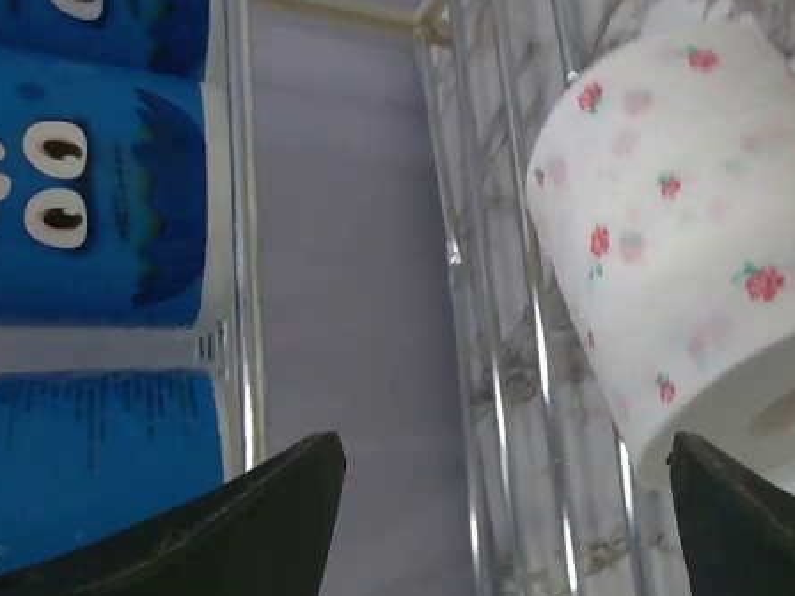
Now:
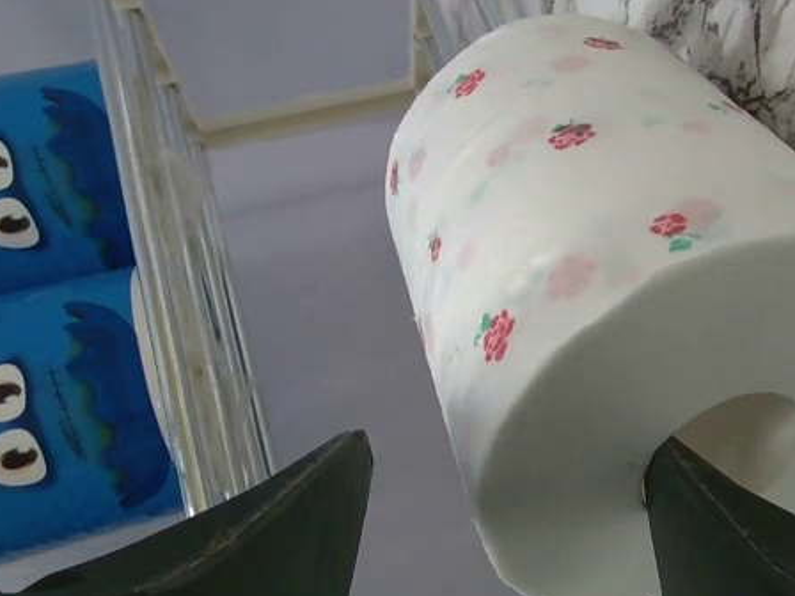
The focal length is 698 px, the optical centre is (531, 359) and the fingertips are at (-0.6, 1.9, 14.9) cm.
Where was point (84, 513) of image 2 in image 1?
[94, 296]
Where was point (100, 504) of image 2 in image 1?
[115, 292]
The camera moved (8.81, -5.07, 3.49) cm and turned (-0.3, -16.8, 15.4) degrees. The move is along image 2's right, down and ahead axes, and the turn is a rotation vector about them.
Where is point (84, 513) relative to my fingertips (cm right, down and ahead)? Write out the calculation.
In image 1: (94, 296)
Lens distortion: small
With the camera's turn undone = (94, 296) rotated by (0.3, 16.8, -15.4) degrees = (337, 379)
Parallax in x = 337 - 84 = 253 px
Pixels from centre = 337 - 531 = -194 px
Depth = (focal length × move right - pixels from centre × move ahead) / parallax = (698 × 8.81 - (-194) × 3.49) / 253 = (6149.38 - (-677.06)) / 253 = 6826.44 / 253 = 27.0 cm
Right of the camera ≈ -17.6 cm
Down from the camera ≈ 6.0 cm
From the fingertips = (right, down, depth) - fingertips = (-17.6, 6.0, 27.0) - (-0.6, 1.9, 14.9) = (-17.0, 4.1, 12.1) cm
Would closing now pinch that exact spot? no
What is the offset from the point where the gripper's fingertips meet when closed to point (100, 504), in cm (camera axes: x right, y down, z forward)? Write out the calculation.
In image 1: (115, 292)
Lens distortion: small
With the camera's turn undone = (115, 292) rotated by (0.3, 16.8, -15.4) degrees = (352, 371)
Parallax in x = 352 - 100 = 252 px
Pixels from centre = 352 - 531 = -179 px
Depth = (focal length × move right - pixels from centre × move ahead) / parallax = (698 × 8.81 - (-179) × 3.49) / 252 = (6149.38 - (-624.71)) / 252 = 6774.09 / 252 = 26.9 cm
Right of the camera ≈ -16.9 cm
Down from the camera ≈ 5.7 cm
From the fingertips = (right, down, depth) - fingertips = (-16.9, 5.7, 26.9) - (-0.6, 1.9, 14.9) = (-16.3, 3.8, 12.0) cm
Would closing now pinch that exact spot? no
